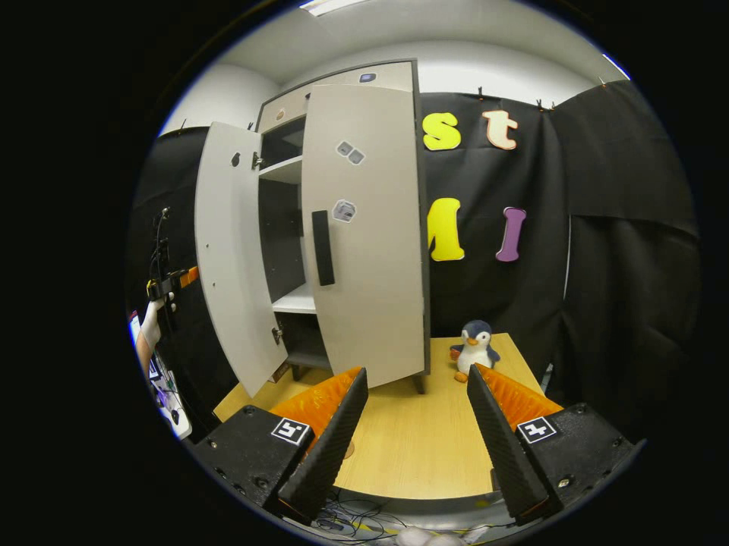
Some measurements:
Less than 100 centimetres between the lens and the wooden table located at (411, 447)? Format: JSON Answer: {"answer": true}
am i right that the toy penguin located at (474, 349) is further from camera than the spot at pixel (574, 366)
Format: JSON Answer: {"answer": false}
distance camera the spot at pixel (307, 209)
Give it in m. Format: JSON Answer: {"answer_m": 0.495}
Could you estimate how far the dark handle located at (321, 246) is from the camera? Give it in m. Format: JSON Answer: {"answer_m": 0.498}
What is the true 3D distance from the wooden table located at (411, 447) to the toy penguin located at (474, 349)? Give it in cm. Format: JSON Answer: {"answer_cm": 38.8}
